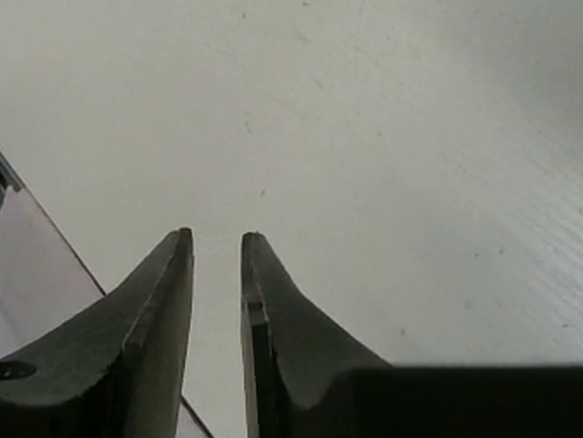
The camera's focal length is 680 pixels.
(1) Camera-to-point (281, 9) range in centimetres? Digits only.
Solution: 31.9
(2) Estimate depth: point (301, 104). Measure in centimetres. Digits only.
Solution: 31.9
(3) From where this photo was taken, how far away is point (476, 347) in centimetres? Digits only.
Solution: 28.2
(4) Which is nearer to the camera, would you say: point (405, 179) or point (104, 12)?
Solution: point (405, 179)
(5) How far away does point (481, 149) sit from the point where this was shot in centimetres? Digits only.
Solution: 27.0
